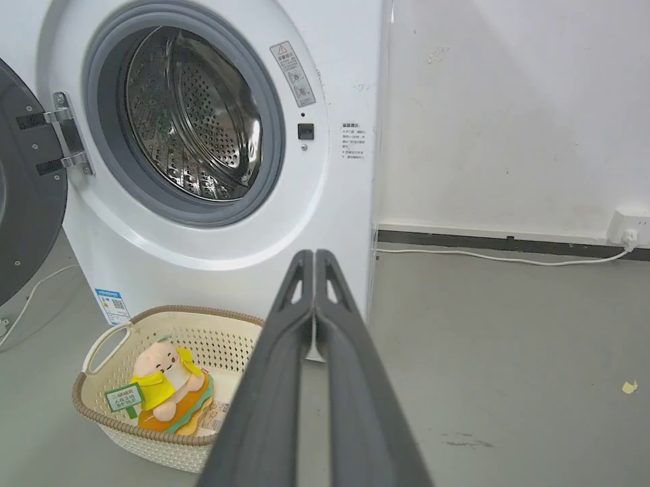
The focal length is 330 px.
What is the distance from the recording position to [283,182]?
0.505m

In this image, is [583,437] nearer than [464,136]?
Yes

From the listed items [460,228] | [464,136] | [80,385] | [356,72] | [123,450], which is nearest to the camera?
[356,72]

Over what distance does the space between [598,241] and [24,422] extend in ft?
4.769

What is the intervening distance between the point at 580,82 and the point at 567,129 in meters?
0.109

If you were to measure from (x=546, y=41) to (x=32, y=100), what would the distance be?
1.026m

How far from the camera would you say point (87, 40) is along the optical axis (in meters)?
0.455

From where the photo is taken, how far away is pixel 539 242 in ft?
3.330

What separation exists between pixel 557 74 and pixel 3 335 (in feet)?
4.999

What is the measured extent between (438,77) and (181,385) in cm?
89.6

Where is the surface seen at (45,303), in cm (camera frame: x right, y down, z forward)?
(-80.7, 17.3, 89.9)

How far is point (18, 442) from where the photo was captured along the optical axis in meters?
0.557

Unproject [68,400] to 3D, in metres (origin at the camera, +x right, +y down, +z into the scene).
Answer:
(-0.520, 0.320, 0.633)

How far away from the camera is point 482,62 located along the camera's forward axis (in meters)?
0.814

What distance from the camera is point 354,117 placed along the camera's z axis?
0.418 metres

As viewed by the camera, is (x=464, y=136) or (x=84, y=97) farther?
(x=464, y=136)

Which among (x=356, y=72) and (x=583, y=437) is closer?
(x=356, y=72)

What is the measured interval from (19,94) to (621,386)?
1.146m

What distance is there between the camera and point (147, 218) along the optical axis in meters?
0.595

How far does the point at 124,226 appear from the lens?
1.998 feet

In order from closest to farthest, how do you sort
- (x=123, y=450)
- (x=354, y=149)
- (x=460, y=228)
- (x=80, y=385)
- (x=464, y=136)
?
(x=354, y=149)
(x=80, y=385)
(x=123, y=450)
(x=464, y=136)
(x=460, y=228)

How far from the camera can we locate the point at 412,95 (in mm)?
881

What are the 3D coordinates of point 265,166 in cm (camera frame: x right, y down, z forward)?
(-8.9, -11.5, 48.5)
